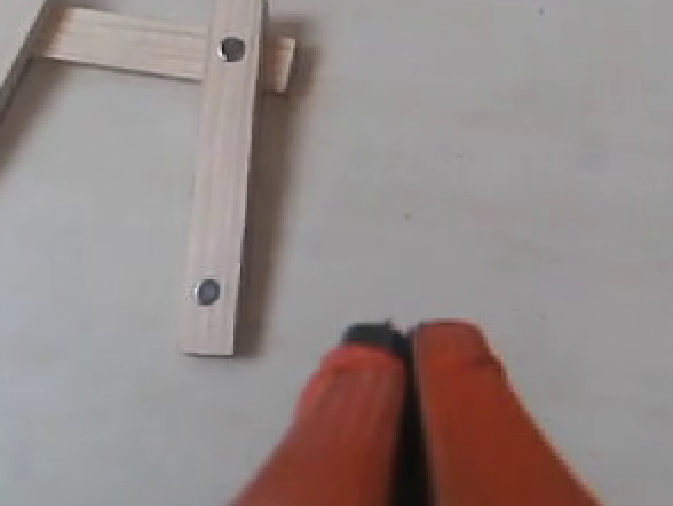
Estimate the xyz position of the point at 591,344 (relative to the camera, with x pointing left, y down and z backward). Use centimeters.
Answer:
(-7.2, 2.6, -32.2)

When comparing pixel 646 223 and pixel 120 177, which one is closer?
pixel 646 223

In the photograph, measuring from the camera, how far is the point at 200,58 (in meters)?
0.356

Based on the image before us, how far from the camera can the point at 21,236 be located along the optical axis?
364 mm

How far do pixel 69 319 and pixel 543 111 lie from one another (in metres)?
0.157

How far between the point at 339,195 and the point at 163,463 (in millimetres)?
92

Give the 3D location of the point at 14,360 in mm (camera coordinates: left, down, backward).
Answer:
(96, 31, -356)

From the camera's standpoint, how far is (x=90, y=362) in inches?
13.80

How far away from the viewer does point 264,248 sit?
34.9 cm

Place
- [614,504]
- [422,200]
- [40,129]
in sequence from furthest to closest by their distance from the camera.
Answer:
[40,129], [422,200], [614,504]

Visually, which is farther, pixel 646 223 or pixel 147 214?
pixel 147 214

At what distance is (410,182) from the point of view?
0.343 metres

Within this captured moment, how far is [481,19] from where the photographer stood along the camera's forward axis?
0.351 metres

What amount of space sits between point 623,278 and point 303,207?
3.88 inches

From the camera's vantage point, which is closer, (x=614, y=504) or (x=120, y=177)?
(x=614, y=504)

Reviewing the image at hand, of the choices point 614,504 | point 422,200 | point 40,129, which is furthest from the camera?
point 40,129

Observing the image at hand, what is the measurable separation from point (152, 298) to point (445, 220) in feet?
0.301

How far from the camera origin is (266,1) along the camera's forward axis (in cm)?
35.3

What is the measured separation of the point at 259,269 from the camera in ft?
1.139

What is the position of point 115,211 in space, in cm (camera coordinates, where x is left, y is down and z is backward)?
(6.9, -1.3, -36.0)

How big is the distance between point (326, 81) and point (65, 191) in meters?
0.089

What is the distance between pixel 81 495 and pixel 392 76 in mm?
153

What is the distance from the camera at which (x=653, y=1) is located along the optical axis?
341 millimetres
